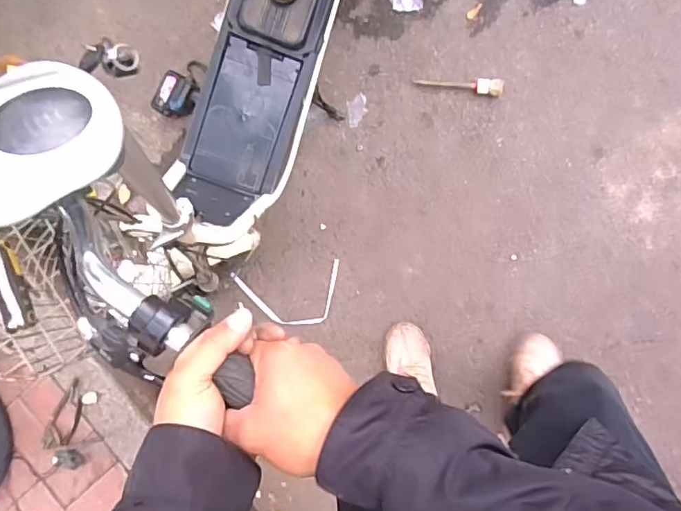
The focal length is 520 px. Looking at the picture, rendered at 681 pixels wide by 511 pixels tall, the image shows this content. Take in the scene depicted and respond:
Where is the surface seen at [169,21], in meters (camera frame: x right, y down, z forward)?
(-0.445, -0.611, 1.375)

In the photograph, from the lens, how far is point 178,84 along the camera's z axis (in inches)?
53.67

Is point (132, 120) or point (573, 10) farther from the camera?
point (132, 120)

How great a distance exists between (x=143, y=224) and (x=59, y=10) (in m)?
1.124

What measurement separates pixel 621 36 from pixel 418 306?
0.799 m

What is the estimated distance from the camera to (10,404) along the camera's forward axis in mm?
1368

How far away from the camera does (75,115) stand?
0.427m

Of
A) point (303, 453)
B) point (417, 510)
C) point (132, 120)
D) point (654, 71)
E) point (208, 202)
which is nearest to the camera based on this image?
point (417, 510)

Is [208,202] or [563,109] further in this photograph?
[563,109]

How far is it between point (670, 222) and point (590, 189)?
0.655ft

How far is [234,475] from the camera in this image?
36.8 centimetres

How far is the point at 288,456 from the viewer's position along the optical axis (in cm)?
34.2

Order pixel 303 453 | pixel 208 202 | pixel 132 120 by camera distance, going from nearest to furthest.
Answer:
pixel 303 453 → pixel 208 202 → pixel 132 120

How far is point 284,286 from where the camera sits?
1384 millimetres

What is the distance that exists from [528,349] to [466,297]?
0.196 m

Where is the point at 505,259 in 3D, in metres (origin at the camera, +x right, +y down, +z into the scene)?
(0.405, 0.010, 1.248)

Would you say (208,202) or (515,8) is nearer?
(208,202)

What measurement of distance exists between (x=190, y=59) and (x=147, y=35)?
4.90 inches

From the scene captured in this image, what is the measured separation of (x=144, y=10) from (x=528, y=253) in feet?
3.809

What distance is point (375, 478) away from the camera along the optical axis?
309 mm

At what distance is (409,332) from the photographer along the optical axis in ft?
4.266

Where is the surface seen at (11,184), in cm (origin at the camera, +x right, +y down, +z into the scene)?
(-25.3, -5.5, 41.5)

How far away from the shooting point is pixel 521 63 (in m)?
1.215
